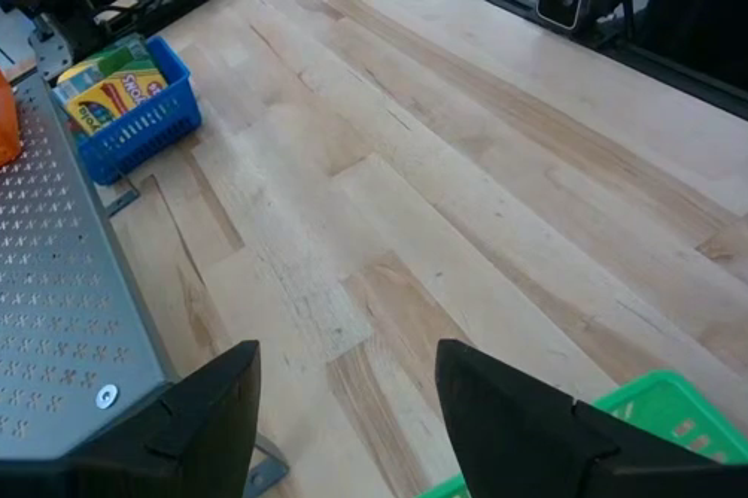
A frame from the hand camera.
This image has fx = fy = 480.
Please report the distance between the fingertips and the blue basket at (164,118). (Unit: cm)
42.4cm
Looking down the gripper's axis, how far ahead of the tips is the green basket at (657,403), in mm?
75mm
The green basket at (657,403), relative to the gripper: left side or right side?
right
